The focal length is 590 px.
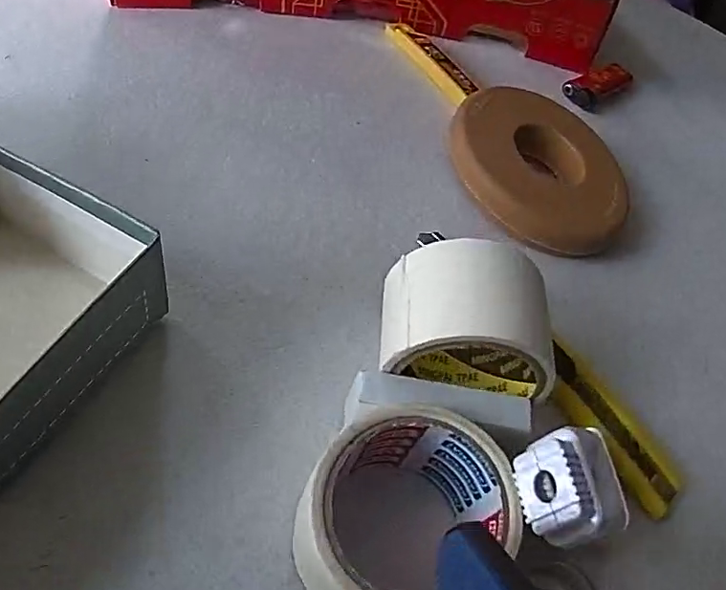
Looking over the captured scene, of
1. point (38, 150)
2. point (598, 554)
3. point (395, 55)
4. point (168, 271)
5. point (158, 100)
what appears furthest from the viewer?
point (395, 55)

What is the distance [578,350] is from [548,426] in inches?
1.37

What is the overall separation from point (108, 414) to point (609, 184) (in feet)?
0.71

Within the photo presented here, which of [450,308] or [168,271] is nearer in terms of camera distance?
[450,308]

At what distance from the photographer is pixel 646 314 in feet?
0.73

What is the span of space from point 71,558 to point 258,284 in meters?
0.10

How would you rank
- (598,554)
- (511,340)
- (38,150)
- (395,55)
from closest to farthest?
(511,340) < (598,554) < (38,150) < (395,55)

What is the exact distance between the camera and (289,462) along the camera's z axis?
0.508ft

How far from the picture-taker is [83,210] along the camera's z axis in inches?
6.03

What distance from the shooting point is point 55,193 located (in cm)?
15.5

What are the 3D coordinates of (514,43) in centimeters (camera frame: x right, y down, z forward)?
(10.2, -15.4, 33.5)

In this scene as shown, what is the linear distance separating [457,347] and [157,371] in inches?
3.35

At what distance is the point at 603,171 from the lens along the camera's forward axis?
0.787ft

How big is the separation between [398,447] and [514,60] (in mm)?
260

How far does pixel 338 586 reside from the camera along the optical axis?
0.374 ft

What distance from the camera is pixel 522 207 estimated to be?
21.4cm

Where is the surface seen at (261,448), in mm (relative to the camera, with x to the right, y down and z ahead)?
(-27, 42, 155)

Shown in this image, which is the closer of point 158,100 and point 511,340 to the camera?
point 511,340

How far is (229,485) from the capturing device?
0.482 ft

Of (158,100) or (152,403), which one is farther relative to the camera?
(158,100)

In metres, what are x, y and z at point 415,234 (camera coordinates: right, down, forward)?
(0.020, -0.022, 0.216)

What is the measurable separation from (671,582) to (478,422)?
9.5 centimetres

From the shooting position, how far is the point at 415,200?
0.23 meters
